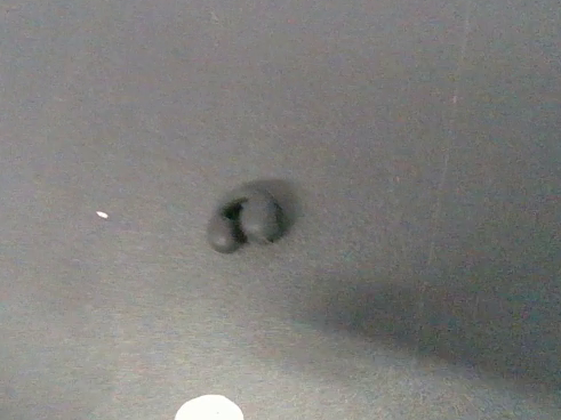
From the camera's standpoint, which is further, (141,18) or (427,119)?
(141,18)

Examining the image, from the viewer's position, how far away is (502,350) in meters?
0.153

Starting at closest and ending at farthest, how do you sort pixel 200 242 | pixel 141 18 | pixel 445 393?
pixel 445 393 → pixel 200 242 → pixel 141 18

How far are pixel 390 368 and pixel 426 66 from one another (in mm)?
100

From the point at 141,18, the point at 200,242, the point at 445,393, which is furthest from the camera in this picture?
the point at 141,18

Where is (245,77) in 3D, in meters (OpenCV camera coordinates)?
(-0.014, -0.051, 0.189)

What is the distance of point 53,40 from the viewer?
0.214 meters

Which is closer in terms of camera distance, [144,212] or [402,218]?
[402,218]

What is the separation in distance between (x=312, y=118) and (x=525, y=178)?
0.228ft

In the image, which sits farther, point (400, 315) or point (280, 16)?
point (280, 16)

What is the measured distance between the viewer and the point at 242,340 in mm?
169

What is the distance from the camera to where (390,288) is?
0.163 meters

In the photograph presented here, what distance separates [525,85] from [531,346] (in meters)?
0.080

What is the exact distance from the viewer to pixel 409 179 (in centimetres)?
16.8

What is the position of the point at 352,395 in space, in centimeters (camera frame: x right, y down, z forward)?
(2.2, 5.8, 15.9)

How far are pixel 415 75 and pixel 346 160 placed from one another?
37 millimetres

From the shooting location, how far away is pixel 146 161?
0.625 ft

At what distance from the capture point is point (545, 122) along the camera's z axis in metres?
0.163

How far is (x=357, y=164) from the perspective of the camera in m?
0.173

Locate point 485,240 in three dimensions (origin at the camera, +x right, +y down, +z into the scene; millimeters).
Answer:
(61, 9, 160)

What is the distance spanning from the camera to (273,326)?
0.168m

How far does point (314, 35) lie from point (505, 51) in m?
0.063
